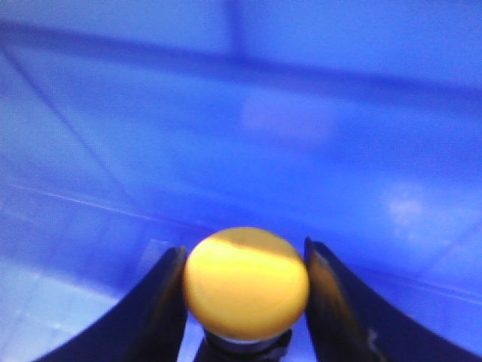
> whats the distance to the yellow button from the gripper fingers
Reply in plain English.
My estimate: 1.5 centimetres.
